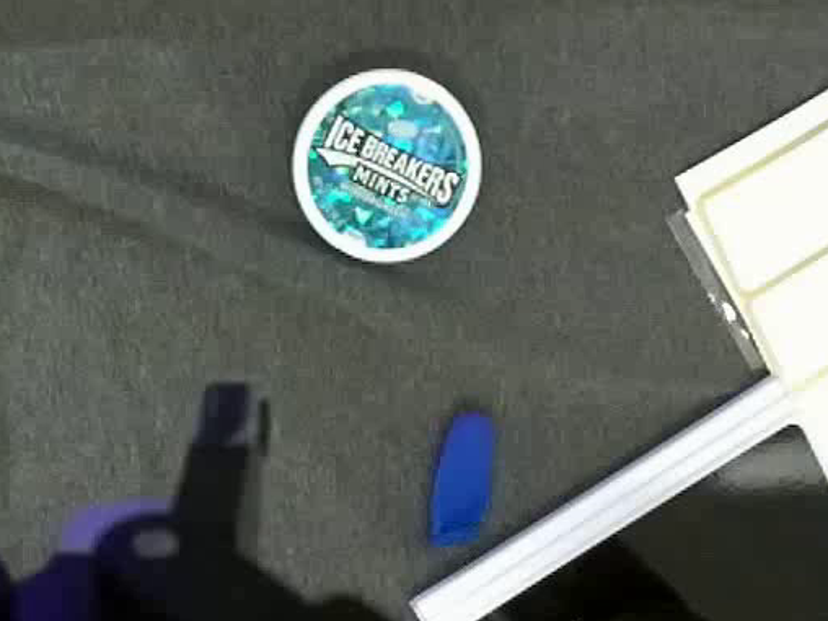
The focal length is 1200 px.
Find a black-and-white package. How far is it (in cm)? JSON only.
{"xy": [687, 559], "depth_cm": 52.6}
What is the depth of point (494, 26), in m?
0.49
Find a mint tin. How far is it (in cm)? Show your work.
Pixel: (387, 167)
Opposite edges: (387, 69), (387, 263)
Size in pixels = 263 - 69 = 194 px
Actual size ≈ 7.7 cm
Depth = focal length · actual size / size in pixels = 1200 · 7.7 / 194 = 47.6 cm
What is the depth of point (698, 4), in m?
0.51
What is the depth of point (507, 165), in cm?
50.0
